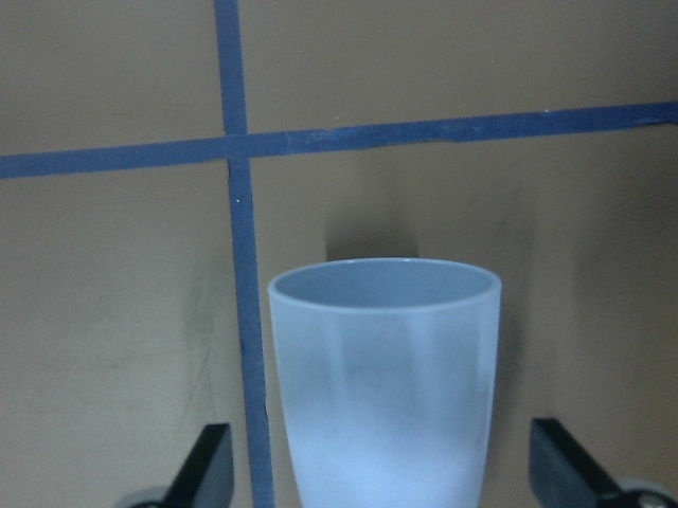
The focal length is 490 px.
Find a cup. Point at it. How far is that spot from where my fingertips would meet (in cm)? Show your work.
Where the fingertips would meet: at (377, 432), depth ≈ 16.0 cm
Cup: at (385, 341), depth ≈ 17.6 cm
Ahead = object depth - fingertip depth = 17.6 - 16.0 = 1.6 cm
Right of the fingertips ≈ 0.4 cm
Down from the fingertips ≈ -2.7 cm
Straight-line distance = √(ahead² + right² + down²) = √(1.6² + 0.4² + (-2.7)²) = 3.2 cm
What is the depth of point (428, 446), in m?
0.181
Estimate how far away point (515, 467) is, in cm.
19.2
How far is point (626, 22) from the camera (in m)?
0.170
